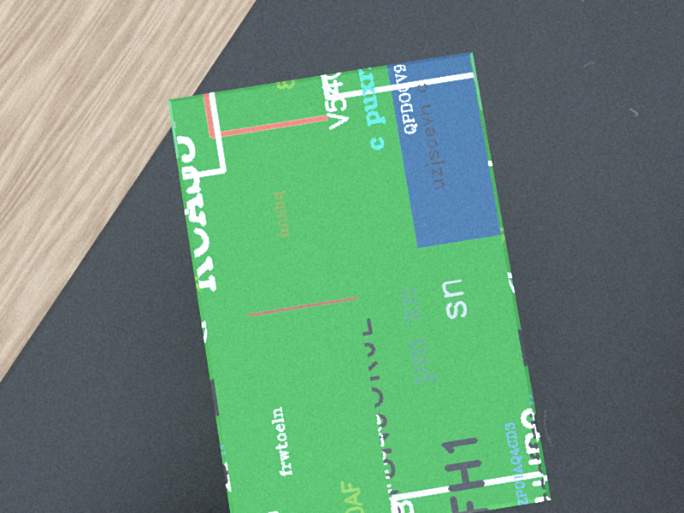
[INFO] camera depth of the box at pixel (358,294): 30.9 centimeters
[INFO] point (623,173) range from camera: 47.4 centimeters
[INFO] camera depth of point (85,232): 130.9 centimeters
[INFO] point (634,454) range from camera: 46.4 centimeters
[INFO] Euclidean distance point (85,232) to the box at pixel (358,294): 102.5 centimeters
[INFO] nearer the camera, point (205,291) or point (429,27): point (205,291)
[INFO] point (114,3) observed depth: 133.2 centimeters
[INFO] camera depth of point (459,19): 47.9 centimeters
